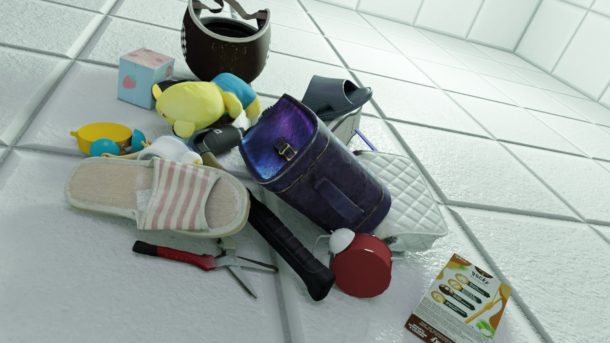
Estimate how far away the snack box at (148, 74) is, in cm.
92.3
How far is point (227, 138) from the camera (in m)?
0.828
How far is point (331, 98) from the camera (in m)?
0.899
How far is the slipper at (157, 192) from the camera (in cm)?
59.8
